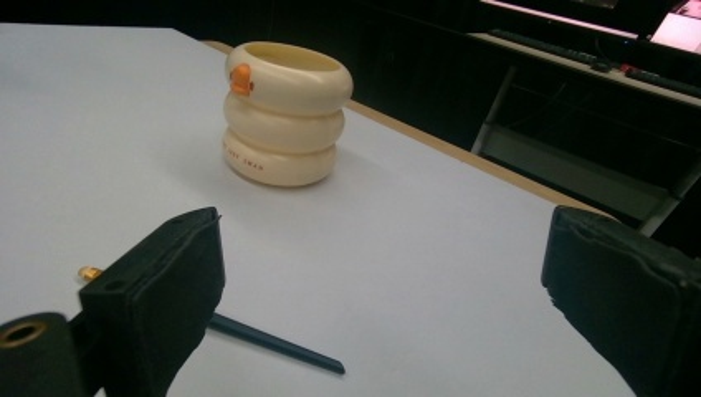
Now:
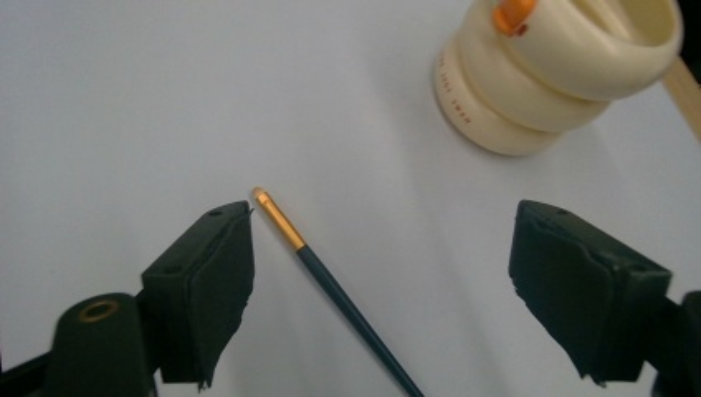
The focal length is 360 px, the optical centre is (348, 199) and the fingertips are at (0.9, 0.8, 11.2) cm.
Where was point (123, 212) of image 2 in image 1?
out of view
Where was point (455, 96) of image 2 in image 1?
[244, 157]
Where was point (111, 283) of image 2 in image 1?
out of view
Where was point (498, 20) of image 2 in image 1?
[236, 89]
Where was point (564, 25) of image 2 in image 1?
[276, 75]
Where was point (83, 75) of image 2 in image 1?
out of view
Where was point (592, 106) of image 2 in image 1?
[335, 119]
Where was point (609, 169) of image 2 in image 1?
[390, 174]
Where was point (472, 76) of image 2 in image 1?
[247, 137]
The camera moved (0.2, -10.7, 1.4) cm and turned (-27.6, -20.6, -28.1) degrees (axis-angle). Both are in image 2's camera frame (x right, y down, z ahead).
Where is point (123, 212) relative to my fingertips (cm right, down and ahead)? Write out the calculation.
Same point in image 1: out of view, so can't triangulate
Estimated depth ≈ 17.1 cm
Right of the camera = (x − centre x) × depth / focal length = (123 − 348) × 17.1 / 360 = -10.7 cm
Down from the camera = (y − centre y) × depth / focal length = (212 − 199) × 17.1 / 360 = 0.6 cm
Offset = (right, down, depth) − fingertips = (-10.7, 0.6, 17.1) − (0.9, 0.8, 11.2) = (-11.6, -0.2, 5.9) cm
Between the fingers? no
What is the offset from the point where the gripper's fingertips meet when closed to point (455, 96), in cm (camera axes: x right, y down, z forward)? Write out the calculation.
Same point in image 1: (244, 157)
Lens distortion: small
Corrected for the turn = (244, 157) rotated by (27.6, 20.6, 28.1) degrees = (453, -59)
Parallax in y = -59 − 96 = -155 px
Pixels from centre = -59 − 199 = -258 px
Depth = (focal length × move down − pixels from centre × move ahead) / parallax = (360 × (-10.7) − (-258) × 1.4) / (-155) = (-3852 − (-361.2)) / (-155) = -3490.8 / (-155) = 22.5 cm
Right of the camera = (x − centre x) × depth / focal length = (455 − 348) × 22.5 / 360 = 6.7 cm
Down from the camera = (y − centre y) × depth / focal length = (96 − 199) × 22.5 / 360 = -6.4 cm
Offset = (right, down, depth) − fingertips = (6.7, -6.4, 22.5) − (0.9, 0.8, 11.2) = (5.8, -7.2, 11.3) cm
Between the fingers? no
